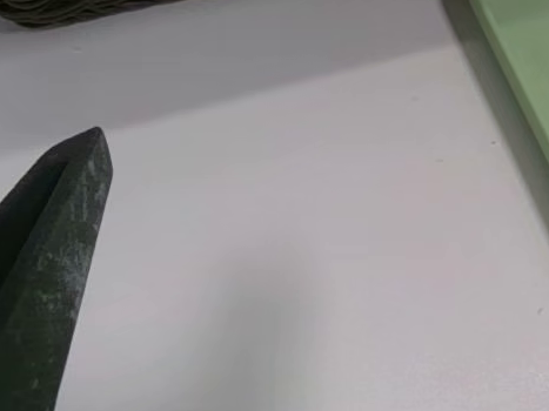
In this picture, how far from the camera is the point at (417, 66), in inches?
about 11.0 inches

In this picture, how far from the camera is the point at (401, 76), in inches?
about 11.0 inches

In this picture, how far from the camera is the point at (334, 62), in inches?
about 11.1 inches

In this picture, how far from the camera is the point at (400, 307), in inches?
about 9.6 inches

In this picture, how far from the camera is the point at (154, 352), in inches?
about 9.4 inches

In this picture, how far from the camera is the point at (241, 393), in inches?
about 9.2 inches

